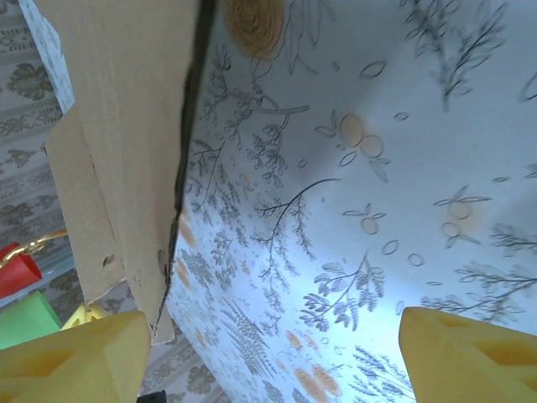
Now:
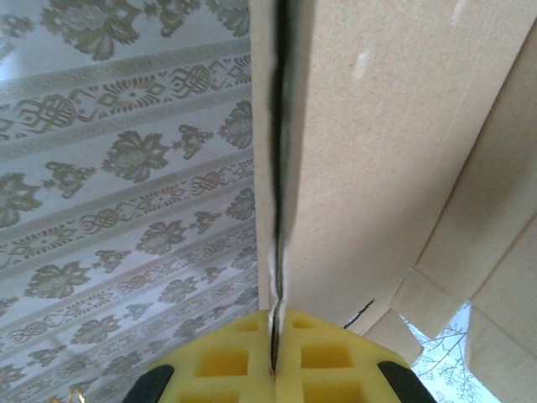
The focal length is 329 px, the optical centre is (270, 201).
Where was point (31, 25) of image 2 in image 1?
out of view
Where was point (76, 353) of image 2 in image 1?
out of view
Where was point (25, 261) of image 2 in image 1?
out of view
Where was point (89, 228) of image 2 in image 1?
out of view
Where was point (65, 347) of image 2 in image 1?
out of view
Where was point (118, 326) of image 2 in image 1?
out of view
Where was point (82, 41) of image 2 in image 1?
out of view
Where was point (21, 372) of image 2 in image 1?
out of view
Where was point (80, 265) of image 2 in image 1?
out of view
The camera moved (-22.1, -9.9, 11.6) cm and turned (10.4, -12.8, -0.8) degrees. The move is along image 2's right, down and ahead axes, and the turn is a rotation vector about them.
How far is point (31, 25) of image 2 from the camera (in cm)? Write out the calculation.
Same point in image 1: out of view, so can't triangulate
Estimated depth ≈ 24.5 cm
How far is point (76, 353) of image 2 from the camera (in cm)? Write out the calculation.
Same point in image 1: out of view, so can't triangulate
Estimated depth ≈ 51.1 cm
